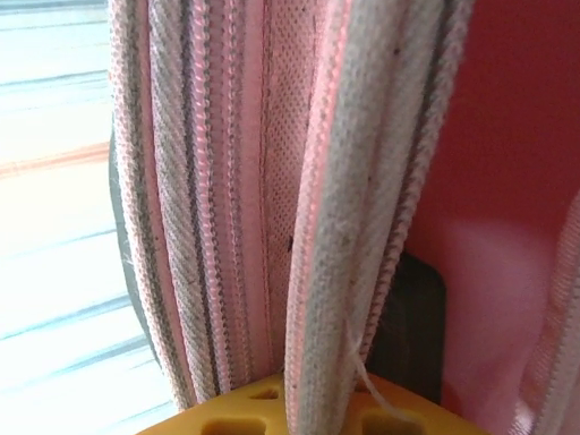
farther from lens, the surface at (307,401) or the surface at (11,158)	the surface at (11,158)
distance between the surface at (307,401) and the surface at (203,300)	2.5 centimeters
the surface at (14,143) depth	64.3 centimeters
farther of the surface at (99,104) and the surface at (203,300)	the surface at (99,104)
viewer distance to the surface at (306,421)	6.2 centimeters
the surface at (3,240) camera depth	63.8 centimeters
